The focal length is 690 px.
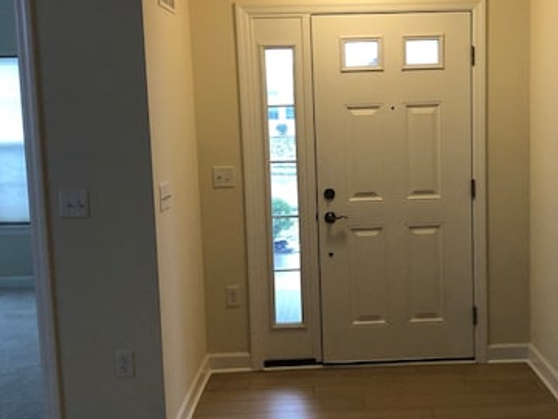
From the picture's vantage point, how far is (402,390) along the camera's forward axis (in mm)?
3582

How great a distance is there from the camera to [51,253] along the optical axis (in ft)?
9.55

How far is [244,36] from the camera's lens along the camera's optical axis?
3.81m

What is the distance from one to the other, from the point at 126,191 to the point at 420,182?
174cm

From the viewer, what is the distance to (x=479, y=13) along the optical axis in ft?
12.2

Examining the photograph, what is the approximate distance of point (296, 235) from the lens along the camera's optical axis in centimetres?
398

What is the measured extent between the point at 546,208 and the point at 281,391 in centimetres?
171

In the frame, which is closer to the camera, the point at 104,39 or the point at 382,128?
the point at 104,39

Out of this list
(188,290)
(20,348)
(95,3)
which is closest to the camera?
(95,3)

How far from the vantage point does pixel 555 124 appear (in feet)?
10.9

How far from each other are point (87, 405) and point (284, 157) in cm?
169

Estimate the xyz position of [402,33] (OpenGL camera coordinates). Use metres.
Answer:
(0.69, 0.98, -3.77)

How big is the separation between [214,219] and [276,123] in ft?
2.12

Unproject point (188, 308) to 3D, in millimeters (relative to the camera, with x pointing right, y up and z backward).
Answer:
(-454, -502, -3574)

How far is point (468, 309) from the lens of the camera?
154 inches

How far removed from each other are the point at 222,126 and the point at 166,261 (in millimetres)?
1066

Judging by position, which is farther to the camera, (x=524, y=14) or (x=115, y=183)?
(x=524, y=14)

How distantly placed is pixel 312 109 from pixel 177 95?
0.79 metres

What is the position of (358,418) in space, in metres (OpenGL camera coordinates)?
(0.39, -1.00, -3.28)

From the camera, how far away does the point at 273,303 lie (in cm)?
401

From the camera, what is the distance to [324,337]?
400 cm

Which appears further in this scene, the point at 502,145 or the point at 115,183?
the point at 502,145

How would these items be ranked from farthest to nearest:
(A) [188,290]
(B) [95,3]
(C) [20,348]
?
(C) [20,348] → (A) [188,290] → (B) [95,3]
